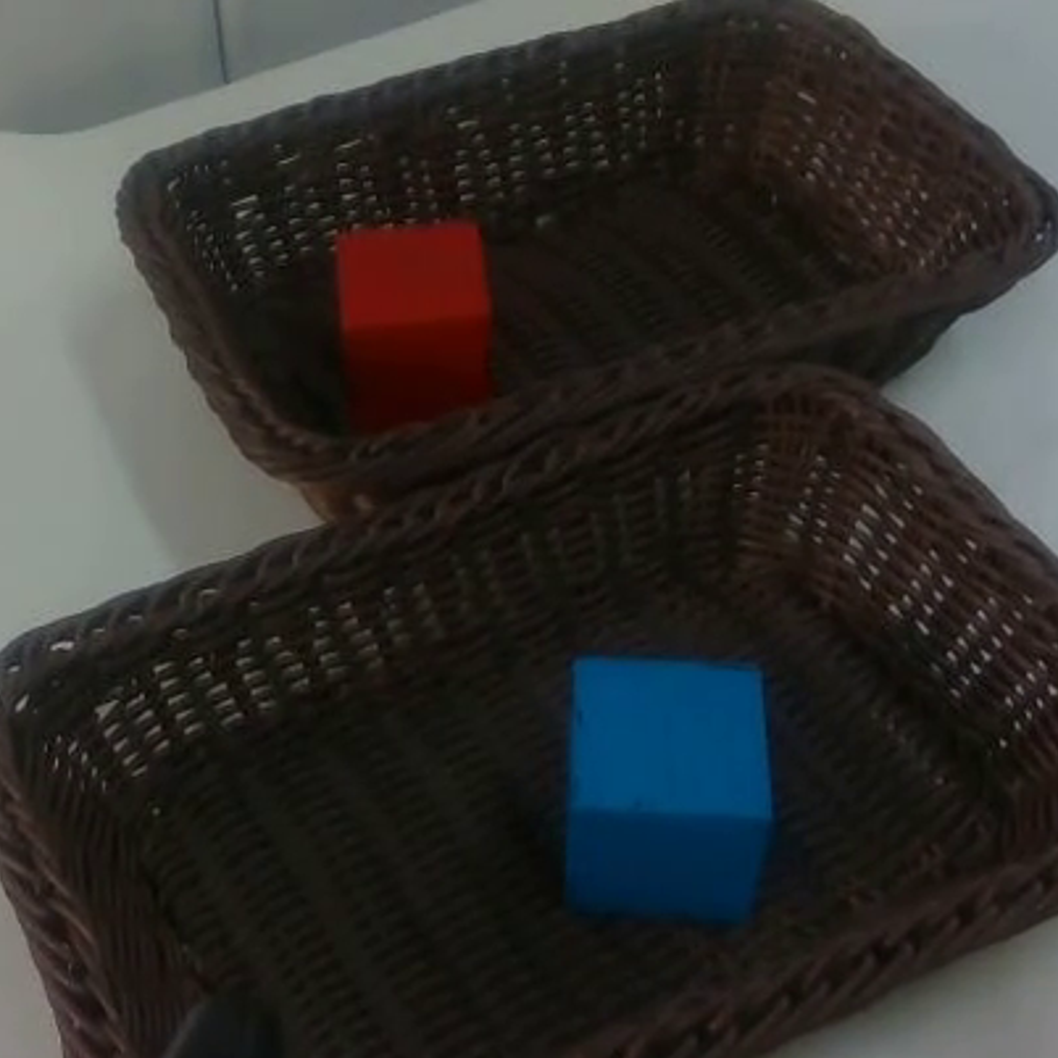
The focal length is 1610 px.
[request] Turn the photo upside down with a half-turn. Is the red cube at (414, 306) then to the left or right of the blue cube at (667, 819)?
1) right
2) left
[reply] 1
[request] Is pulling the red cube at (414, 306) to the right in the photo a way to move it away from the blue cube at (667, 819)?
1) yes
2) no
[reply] 2
